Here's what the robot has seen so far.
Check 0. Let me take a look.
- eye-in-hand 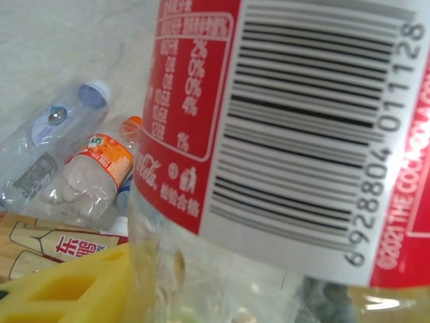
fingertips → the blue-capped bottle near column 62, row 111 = 35.5 cm.
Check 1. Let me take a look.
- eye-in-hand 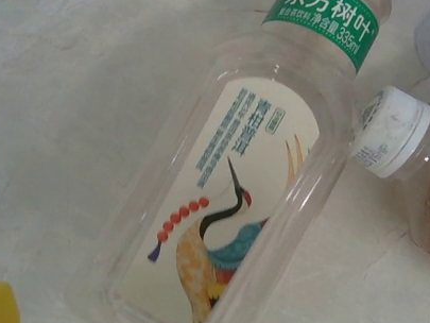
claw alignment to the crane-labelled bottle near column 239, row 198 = 0.4 cm to the right, 0.6 cm up.
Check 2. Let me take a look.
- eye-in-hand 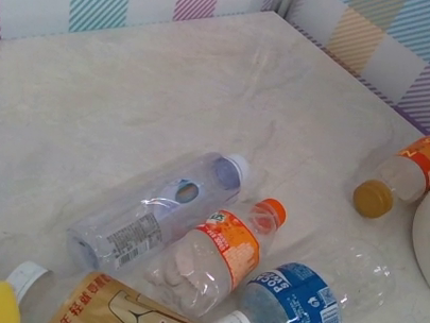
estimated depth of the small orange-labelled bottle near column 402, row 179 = 48.2 cm.
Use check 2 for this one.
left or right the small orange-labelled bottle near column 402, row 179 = Right.
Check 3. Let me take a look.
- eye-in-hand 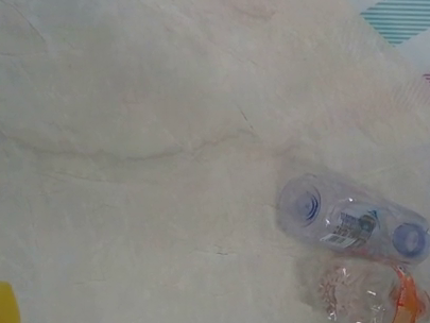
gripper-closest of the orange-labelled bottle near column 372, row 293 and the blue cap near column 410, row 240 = The orange-labelled bottle.
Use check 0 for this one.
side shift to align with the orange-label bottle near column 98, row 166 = 14.8 cm to the left.
